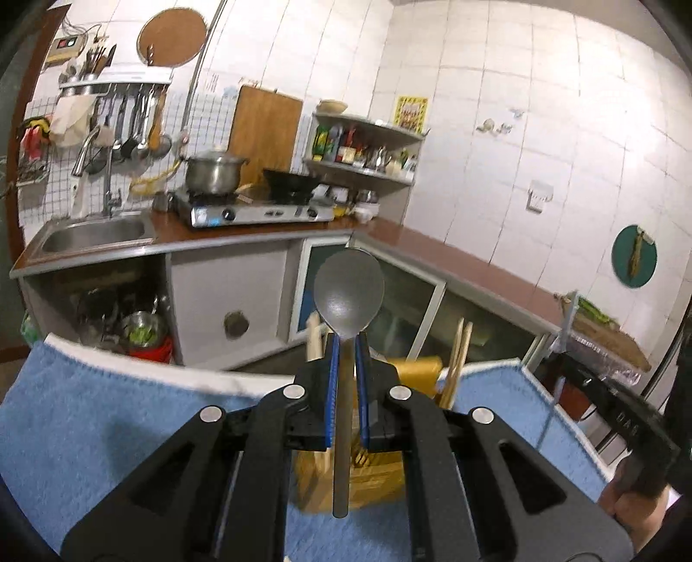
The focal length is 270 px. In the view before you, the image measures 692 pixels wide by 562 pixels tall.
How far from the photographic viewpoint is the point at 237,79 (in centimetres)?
102.9

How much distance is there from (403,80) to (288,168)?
108.2 cm

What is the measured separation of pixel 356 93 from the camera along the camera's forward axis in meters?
1.609

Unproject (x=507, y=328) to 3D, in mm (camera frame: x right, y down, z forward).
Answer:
(643, 209, 914)

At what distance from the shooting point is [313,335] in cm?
20.3

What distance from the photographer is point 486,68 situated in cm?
111.6

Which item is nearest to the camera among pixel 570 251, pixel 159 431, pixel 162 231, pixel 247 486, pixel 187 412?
pixel 247 486

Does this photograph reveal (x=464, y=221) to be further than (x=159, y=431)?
Yes

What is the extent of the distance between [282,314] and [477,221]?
1.210m

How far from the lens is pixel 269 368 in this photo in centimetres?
126.7

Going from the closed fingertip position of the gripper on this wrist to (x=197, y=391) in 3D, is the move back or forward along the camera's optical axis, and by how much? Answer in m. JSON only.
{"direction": "forward", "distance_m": 0.169}

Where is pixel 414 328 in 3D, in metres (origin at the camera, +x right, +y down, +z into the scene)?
(0.315, 0.244, 1.193)

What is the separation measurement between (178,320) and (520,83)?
2.132m

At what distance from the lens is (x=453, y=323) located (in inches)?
42.66

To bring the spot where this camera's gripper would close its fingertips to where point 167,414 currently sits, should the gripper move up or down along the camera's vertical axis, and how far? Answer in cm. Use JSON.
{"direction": "down", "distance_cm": 14.2}

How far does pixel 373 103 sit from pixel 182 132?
1409 millimetres

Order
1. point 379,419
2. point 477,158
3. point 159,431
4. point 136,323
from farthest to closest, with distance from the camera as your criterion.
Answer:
point 477,158 > point 136,323 > point 159,431 > point 379,419

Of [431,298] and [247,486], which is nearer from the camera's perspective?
[247,486]

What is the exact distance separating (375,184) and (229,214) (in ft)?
3.921

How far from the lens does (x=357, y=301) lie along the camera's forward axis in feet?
0.409

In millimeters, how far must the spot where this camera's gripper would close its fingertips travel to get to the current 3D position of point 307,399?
54

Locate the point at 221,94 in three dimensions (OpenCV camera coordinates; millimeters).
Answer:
(-629, -917, 1016)

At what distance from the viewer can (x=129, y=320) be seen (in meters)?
0.835

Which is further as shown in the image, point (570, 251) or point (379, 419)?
point (570, 251)

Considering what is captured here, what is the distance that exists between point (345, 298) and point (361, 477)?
0.142m

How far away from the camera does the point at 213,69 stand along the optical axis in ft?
2.963

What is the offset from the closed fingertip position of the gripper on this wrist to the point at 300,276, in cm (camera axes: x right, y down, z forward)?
(-20.6, -3.5, 108.6)
